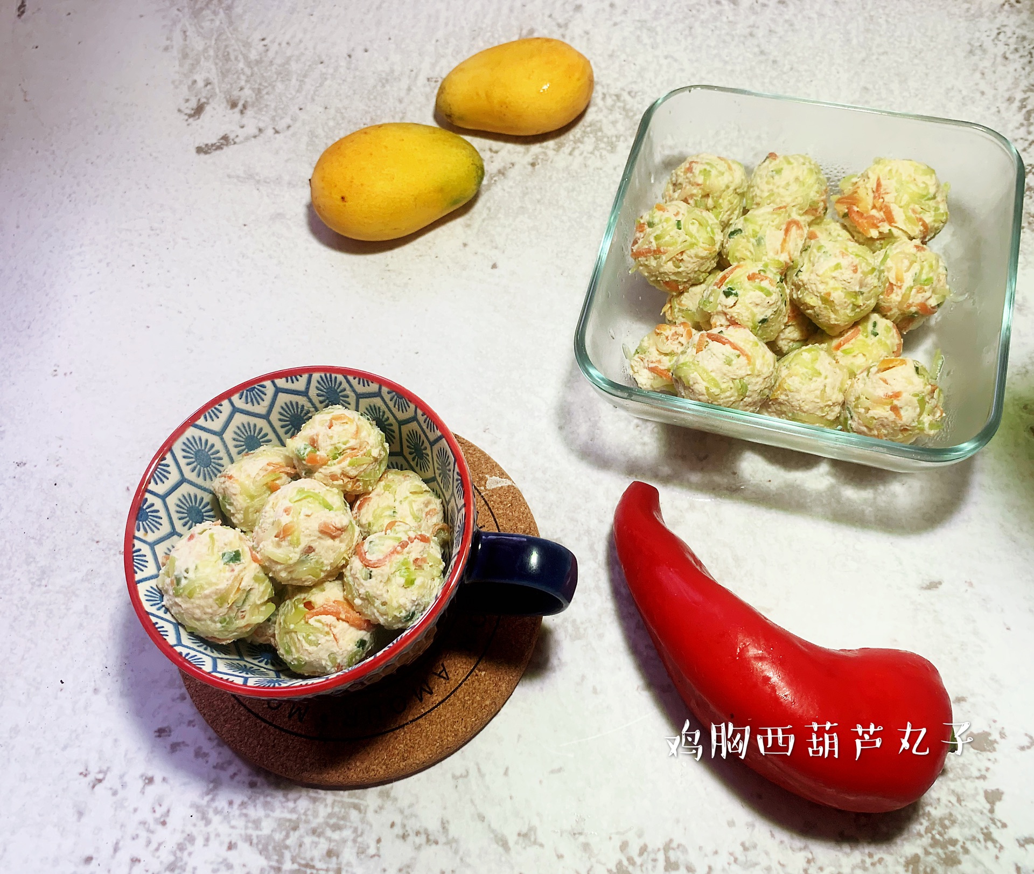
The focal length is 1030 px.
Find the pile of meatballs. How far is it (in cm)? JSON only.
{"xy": [796, 293], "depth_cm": 44.0}
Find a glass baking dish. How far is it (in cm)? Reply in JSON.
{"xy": [839, 156], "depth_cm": 49.3}
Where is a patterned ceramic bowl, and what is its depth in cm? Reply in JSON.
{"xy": [274, 423], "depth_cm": 40.1}
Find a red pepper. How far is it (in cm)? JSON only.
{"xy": [785, 678], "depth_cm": 39.9}
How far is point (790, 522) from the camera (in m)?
0.47
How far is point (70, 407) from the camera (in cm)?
52.9
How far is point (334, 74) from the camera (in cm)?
60.4
